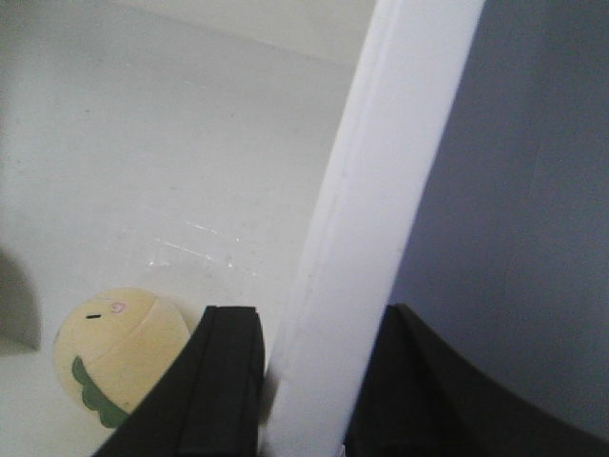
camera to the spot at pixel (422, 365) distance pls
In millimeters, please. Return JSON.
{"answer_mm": 87}

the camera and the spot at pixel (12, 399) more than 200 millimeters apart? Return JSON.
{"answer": true}

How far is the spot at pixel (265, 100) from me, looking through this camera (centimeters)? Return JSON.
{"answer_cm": 29.8}

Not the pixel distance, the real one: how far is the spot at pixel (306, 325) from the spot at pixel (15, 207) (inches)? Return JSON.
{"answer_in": 13.3}

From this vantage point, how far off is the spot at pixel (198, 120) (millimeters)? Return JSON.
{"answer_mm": 312}

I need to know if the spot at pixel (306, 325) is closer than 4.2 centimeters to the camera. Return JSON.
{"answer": false}

